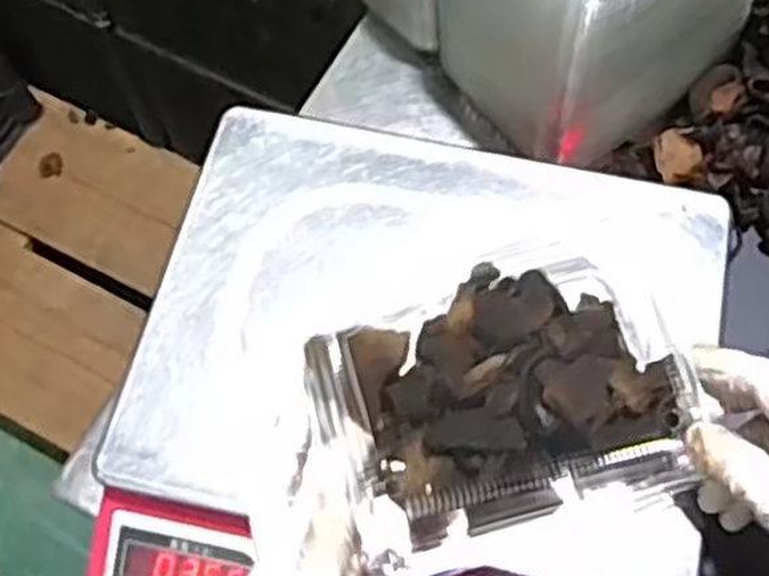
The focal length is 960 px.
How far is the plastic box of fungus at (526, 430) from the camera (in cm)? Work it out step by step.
Edge pixels: (314, 441), (682, 354)
True size ~ 17.9 cm
Size in pixels = sqrt((682 - 314)**2 + (441 - 354)**2) = 378 px
Depth = focal length * true size / size in pixels = 960 * 17.9 / 378 = 45.5 cm
